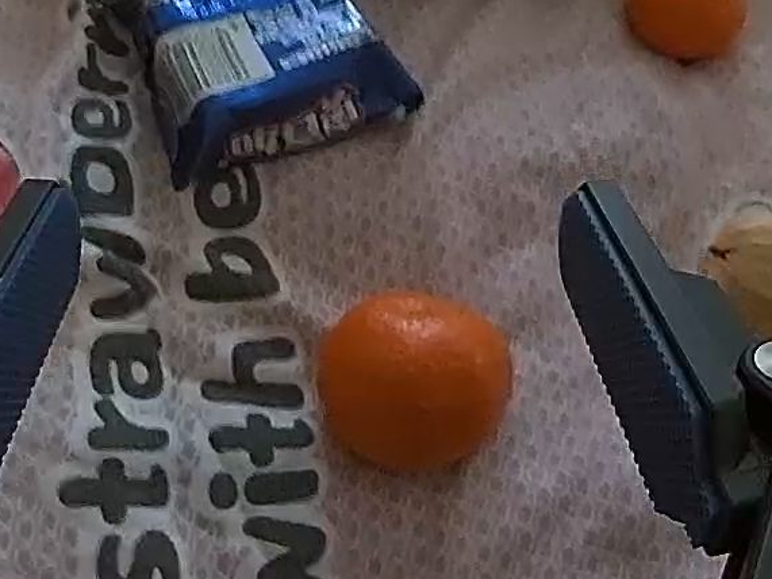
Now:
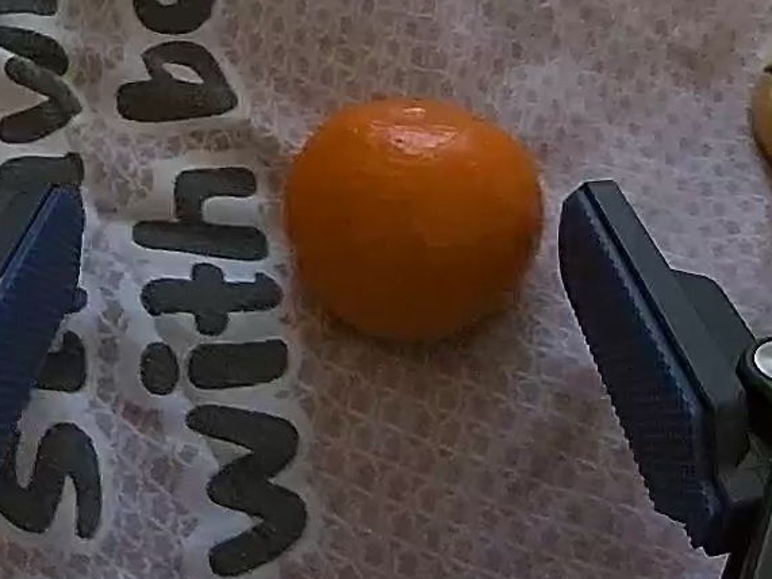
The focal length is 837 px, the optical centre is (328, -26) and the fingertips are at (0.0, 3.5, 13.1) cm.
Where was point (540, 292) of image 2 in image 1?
[512, 433]
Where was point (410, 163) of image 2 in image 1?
[411, 334]
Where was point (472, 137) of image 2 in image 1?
[461, 316]
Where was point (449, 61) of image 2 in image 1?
[446, 251]
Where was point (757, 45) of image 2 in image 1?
[707, 223]
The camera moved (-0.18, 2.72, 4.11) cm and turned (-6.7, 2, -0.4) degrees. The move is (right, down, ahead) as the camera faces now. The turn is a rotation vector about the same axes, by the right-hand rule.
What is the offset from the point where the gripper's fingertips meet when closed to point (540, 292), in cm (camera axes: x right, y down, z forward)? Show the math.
In image 1: (512, 433)
Lens distortion: too large to triangulate
Estimated depth ≈ 12.6 cm
Right of the camera ≈ 3.4 cm
Down from the camera ≈ 5.2 cm
From the fingertips = (right, down, depth) − fingertips = (3.4, 5.2, 12.6) − (0.0, 3.5, 13.1) = (3.4, 1.7, -0.5) cm
If I closed now, would that point be between the fingertips? maybe
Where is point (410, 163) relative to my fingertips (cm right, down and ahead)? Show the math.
In image 1: (411, 334)
Lens distortion: too large to triangulate
Estimated depth ≈ 11.6 cm
Right of the camera = (x − centre x) × depth / focal length = (410 − 328) × 11.6 / 837 = 1.1 cm
Down from the camera = (y − centre y) × depth / focal length = (163 − (-26)) × 11.6 / 837 = 2.6 cm
From the fingertips = (right, down, depth) − fingertips = (1.1, 2.6, 11.6) − (0.0, 3.5, 13.1) = (1.1, -0.9, -1.5) cm
If I closed now, would that point be between the fingertips? maybe
